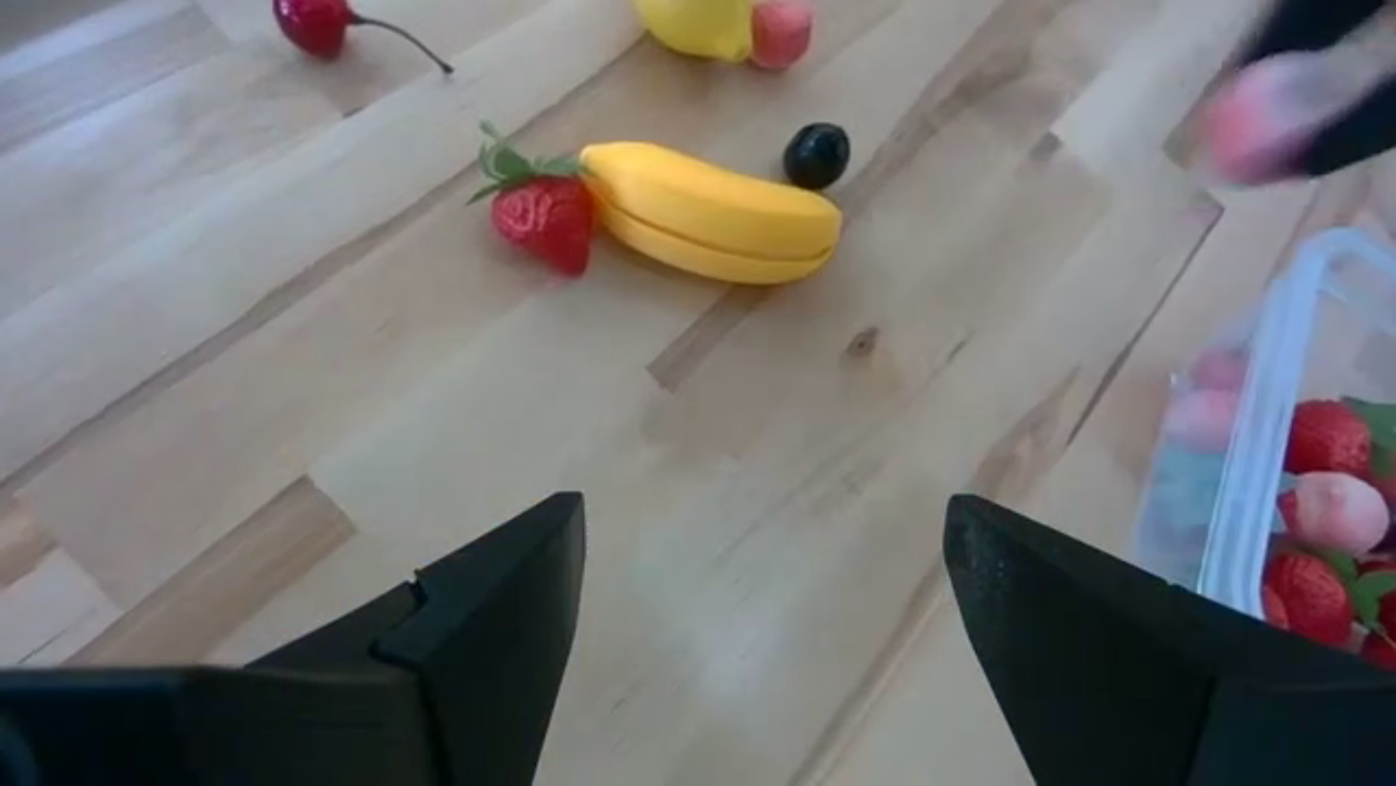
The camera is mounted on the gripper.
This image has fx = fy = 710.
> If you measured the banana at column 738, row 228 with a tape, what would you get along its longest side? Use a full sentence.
The actual length of the banana at column 738, row 228 is close to 8.6 cm.
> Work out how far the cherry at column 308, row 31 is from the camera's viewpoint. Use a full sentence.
The depth of the cherry at column 308, row 31 is 23.0 cm.
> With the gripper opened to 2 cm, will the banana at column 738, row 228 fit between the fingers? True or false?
false
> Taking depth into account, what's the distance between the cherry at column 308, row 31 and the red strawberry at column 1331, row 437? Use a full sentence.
The cherry at column 308, row 31 and the red strawberry at column 1331, row 437 are 39.2 cm apart.
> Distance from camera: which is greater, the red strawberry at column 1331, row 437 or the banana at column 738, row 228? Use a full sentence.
For the red strawberry at column 1331, row 437 versus the banana at column 738, row 228, the deeper object is the red strawberry.
